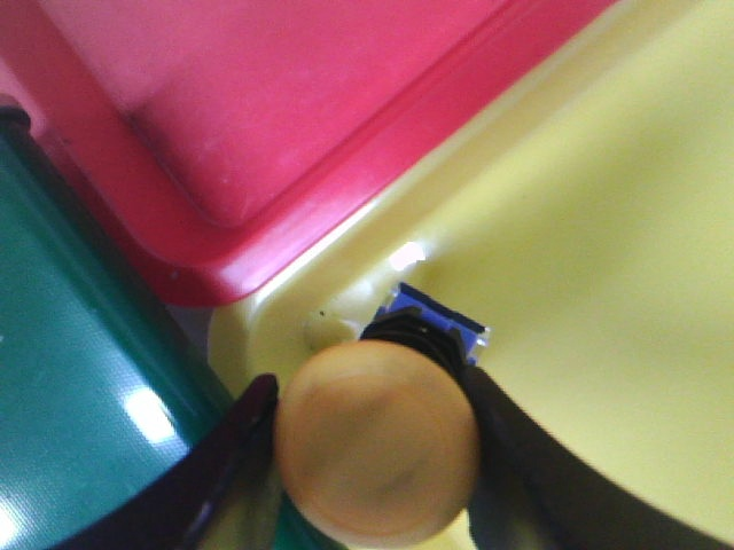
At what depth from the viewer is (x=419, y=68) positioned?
0.619 feet

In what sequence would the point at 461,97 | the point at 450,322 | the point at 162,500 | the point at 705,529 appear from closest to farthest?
the point at 162,500 < the point at 450,322 < the point at 461,97 < the point at 705,529

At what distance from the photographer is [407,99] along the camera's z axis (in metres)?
0.182

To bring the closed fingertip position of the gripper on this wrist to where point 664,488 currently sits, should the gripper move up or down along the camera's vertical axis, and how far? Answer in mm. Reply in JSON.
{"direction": "down", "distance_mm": 44}

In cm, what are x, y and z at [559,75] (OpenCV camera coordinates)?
(5.6, -5.4, 16.4)

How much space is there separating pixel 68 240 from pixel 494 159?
5.10 inches

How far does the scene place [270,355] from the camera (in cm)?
18.2

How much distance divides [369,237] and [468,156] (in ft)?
0.128

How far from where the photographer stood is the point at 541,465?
0.077 meters

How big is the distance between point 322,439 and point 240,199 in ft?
0.410

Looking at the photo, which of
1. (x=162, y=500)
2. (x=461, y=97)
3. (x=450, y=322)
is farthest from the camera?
(x=461, y=97)

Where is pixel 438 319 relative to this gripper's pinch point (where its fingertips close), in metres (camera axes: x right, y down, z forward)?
(0.015, -0.018, 0.018)

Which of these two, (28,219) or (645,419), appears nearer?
(28,219)

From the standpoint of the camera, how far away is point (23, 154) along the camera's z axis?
14.7 centimetres

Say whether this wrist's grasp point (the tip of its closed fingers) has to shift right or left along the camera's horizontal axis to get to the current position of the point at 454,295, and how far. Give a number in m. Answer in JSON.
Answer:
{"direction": "right", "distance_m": 0.029}

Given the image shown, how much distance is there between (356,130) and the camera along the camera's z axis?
0.192 m

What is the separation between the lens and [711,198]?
180 millimetres

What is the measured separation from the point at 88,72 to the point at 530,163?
0.160 m

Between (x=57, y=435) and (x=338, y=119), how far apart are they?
0.126 m

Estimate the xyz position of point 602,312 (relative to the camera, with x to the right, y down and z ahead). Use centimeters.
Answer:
(8.0, 1.7, 18.9)

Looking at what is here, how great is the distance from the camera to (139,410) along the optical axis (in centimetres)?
14.1

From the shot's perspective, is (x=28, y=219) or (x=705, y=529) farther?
(x=705, y=529)

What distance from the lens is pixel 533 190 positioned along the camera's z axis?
0.620 feet

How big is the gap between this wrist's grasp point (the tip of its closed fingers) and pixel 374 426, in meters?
0.024

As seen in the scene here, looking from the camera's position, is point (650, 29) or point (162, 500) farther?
point (650, 29)

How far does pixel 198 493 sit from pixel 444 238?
0.449 ft

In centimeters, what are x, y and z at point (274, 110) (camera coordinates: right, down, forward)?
(-3.1, -5.3, 19.9)
